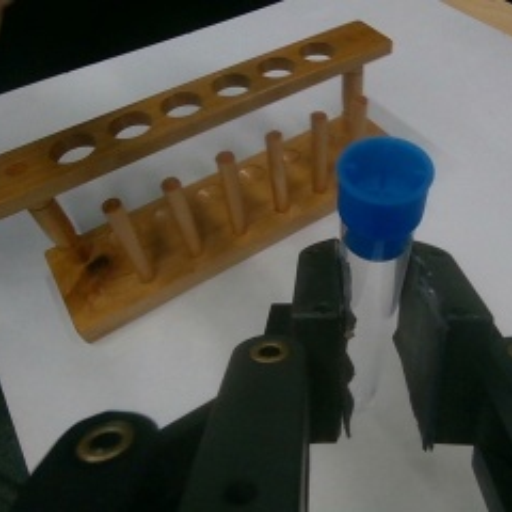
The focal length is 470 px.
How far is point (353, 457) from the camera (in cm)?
21.8
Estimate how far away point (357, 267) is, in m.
0.076
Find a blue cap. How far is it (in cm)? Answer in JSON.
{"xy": [385, 165], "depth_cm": 6.3}
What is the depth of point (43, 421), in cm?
23.1
